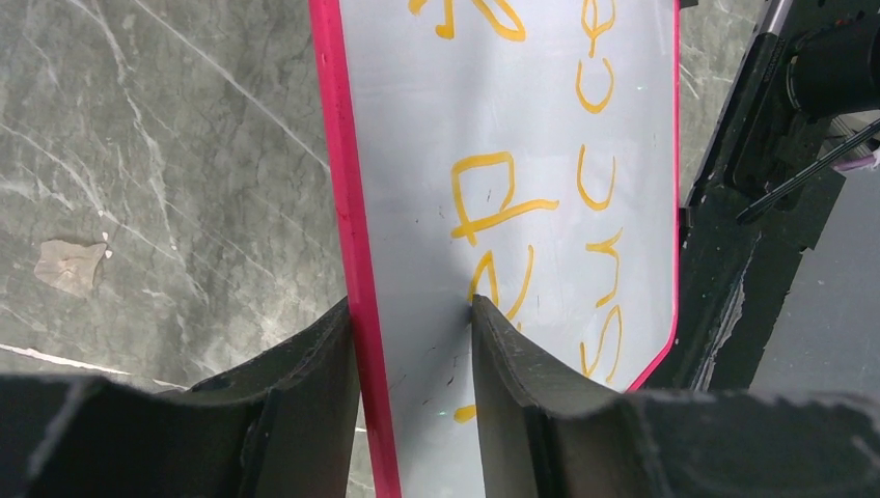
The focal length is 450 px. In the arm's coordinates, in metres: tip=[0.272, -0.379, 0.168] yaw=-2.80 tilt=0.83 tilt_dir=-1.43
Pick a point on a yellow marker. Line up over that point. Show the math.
Yellow marker: pixel (487, 160)
Going straight down, the gripper lands at: (420, 304)
Error right in the picture ≈ 0.024 m
Error up in the picture ≈ 0.049 m
Picture right, in the arm's axes = (cos(yaw), sin(yaw)) = (cos(-2.80), sin(-2.80)) = (-0.942, -0.335)
Picture up, in the arm's axes = (-sin(yaw), cos(yaw)) = (0.335, -0.942)
Move = error right * picture right + error up * picture up = 0.024 * (-0.942, -0.335) + 0.049 * (0.335, -0.942) = (-0.006, -0.054) m
Goal = tip + move = (0.272, -0.379) + (-0.006, -0.054) = (0.266, -0.433) m
Distance to move = sqrt((-0.006)^2 + (-0.054)^2) = 0.054 m
Lined up already (within 0.02 m)? 0.054 >= 0.02, so no
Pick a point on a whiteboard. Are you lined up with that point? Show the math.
Whiteboard: pixel (502, 99)
Going straight down, the gripper lands at: (420, 304)
Error right in the picture ≈ 0.031 m
Error up in the picture ≈ 0.072 m
Picture right, in the arm's axes = (cos(yaw), sin(yaw)) = (cos(-2.80), sin(-2.80)) = (-0.942, -0.335)
Picture up, in the arm's axes = (-sin(yaw), cos(yaw)) = (0.335, -0.942)
Move = error right * picture right + error up * picture up = 0.031 * (-0.942, -0.335) + 0.072 * (0.335, -0.942) = (-0.005, -0.078) m
Goal = tip + move = (0.272, -0.379) + (-0.005, -0.078) = (0.267, -0.457) m
Distance to move = sqrt((-0.005)^2 + (-0.078)^2) = 0.078 m
Lined up (within 0.02 m)? 0.078 >= 0.02, so no
